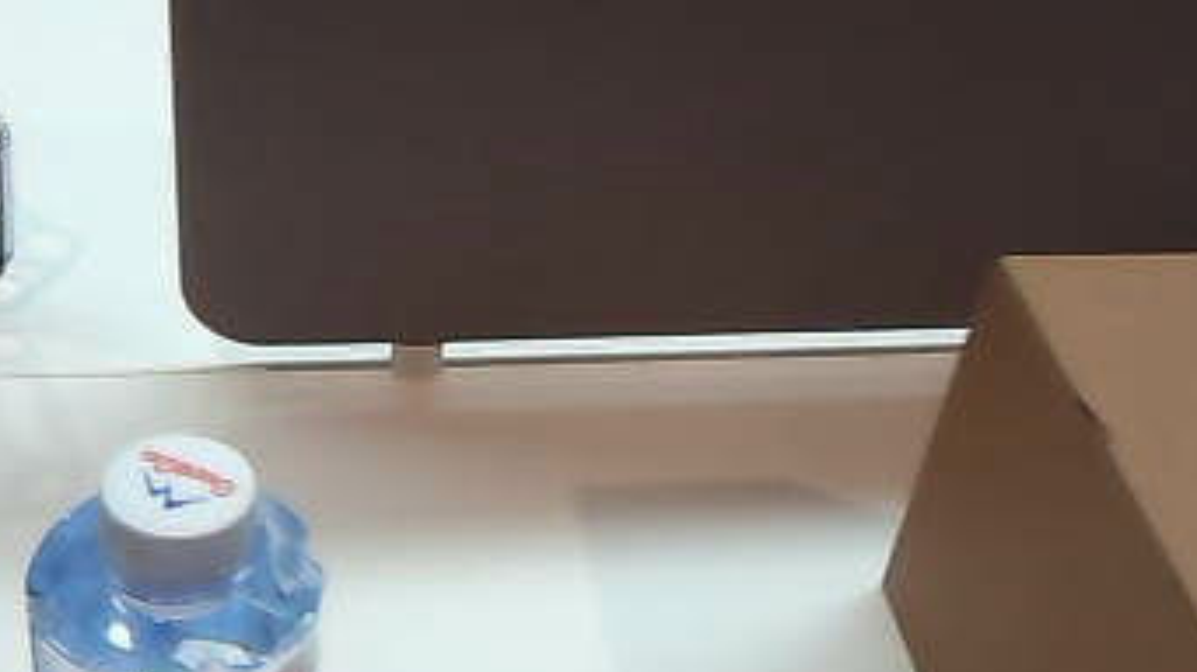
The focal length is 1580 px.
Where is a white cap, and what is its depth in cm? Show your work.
Position in the image: (176, 495)
Edges: (178, 435), (178, 593)
Span in the image = 593 - 435 = 158 px
Real span: about 3.4 cm
Depth = focal length * real span / span in the image = 1580 * 3.4 / 158 = 34.0 cm
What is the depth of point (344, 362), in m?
0.723
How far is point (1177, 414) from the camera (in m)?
0.500
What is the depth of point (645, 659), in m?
0.621
